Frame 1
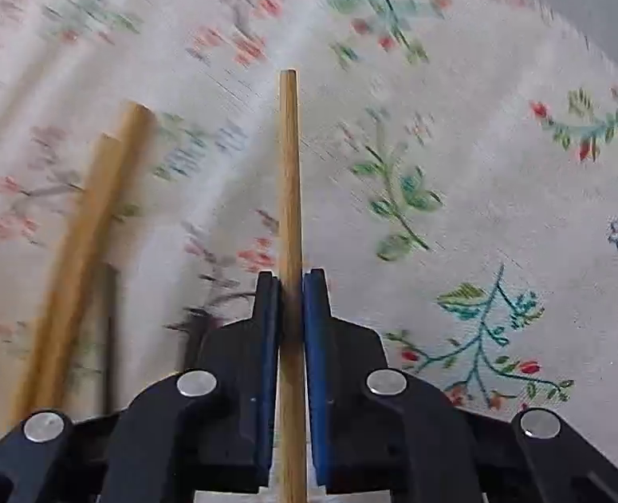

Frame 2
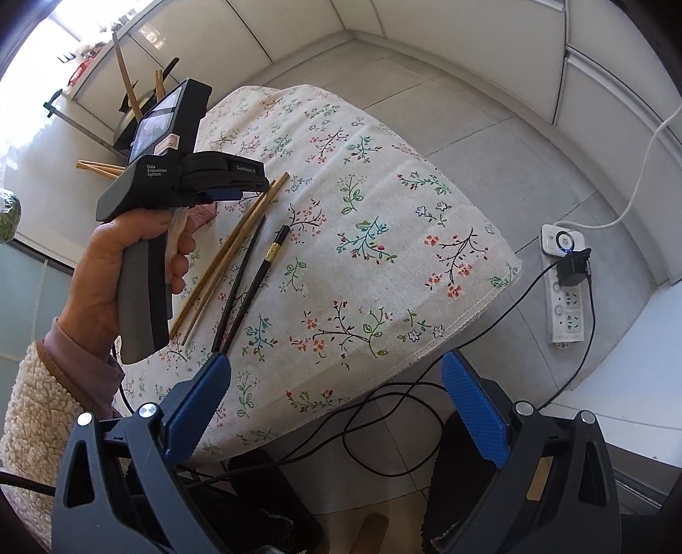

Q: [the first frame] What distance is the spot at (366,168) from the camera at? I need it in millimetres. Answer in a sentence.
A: Seen from the camera, the spot at (366,168) lies at a depth of 149 mm.
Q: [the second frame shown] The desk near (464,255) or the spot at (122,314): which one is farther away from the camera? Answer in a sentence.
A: Of the desk near (464,255) and the spot at (122,314), the one sitting further away is the desk near (464,255).
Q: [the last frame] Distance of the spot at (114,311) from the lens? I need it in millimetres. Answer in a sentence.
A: Measured from the camera, the spot at (114,311) is 141 mm away.
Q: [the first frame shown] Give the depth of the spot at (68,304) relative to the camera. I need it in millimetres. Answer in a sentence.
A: Along the camera's viewing axis, the spot at (68,304) is 170 mm out.
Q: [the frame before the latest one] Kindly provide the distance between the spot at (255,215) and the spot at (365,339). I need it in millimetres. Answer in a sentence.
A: The segment joining the spot at (255,215) and the spot at (365,339) has a length of 72 mm.
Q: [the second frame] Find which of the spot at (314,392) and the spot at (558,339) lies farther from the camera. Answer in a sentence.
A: Between the spot at (314,392) and the spot at (558,339), the more distant from the lens is the spot at (558,339).
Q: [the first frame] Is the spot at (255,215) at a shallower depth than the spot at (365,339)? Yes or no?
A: No
